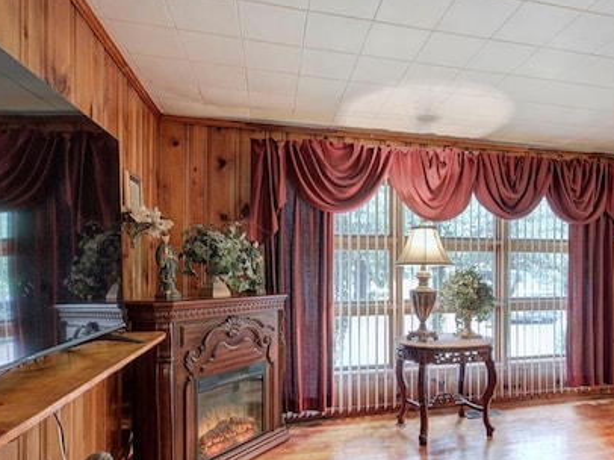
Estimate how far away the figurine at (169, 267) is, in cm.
235.5
